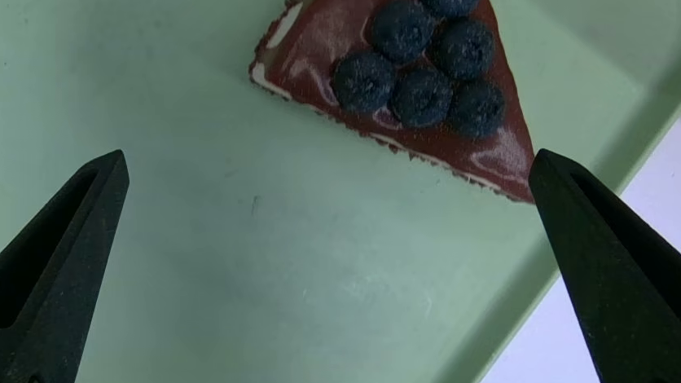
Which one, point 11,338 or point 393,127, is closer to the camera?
point 11,338

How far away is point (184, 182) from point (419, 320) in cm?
10.5

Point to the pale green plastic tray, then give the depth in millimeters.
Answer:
(0, 56), 162 millimeters

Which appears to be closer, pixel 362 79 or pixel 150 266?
pixel 362 79

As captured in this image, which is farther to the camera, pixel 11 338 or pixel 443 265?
pixel 443 265

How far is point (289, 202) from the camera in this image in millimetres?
192

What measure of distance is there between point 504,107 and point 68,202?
0.111 metres

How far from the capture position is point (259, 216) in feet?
0.625

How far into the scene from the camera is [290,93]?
14.1cm

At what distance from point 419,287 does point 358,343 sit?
3.3 centimetres

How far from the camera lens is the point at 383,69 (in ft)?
0.450

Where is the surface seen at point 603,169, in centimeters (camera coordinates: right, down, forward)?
(9.8, -0.8, 21.0)

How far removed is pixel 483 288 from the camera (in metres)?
0.214

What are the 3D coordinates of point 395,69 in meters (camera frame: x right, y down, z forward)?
(0.014, -0.032, 0.142)

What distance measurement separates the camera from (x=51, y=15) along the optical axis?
16.3 centimetres

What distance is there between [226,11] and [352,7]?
0.055 m

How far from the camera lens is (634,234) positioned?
0.316 ft

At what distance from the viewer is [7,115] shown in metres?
0.166
